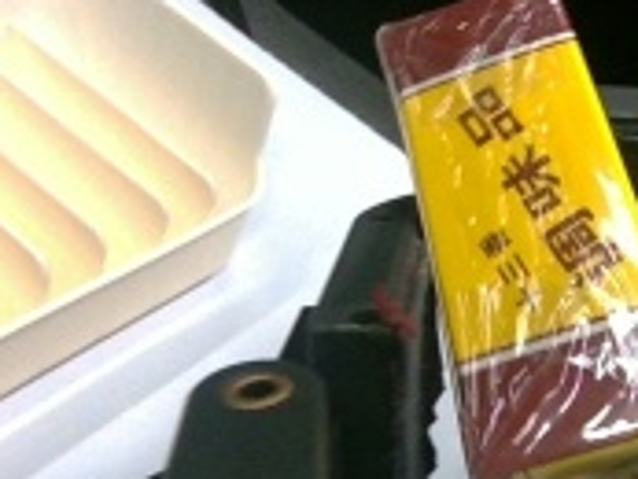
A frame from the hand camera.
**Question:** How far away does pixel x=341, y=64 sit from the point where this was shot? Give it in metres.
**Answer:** 1.709

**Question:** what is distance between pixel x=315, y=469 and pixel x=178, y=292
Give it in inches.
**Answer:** 12.0

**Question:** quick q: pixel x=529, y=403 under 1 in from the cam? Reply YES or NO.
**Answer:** NO

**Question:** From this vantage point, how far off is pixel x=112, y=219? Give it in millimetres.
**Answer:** 326

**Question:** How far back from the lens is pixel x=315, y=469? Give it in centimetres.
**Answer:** 6.4

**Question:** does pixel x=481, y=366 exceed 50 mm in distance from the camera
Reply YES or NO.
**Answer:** YES

